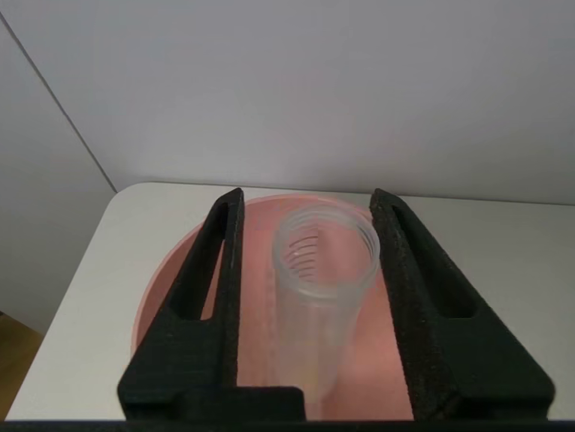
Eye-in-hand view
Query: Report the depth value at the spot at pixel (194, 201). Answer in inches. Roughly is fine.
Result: around 13 inches
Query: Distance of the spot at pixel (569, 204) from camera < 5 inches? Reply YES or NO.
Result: NO
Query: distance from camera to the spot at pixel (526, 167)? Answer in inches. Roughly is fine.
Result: around 11 inches
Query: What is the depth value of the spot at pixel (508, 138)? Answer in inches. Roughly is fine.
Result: around 10 inches
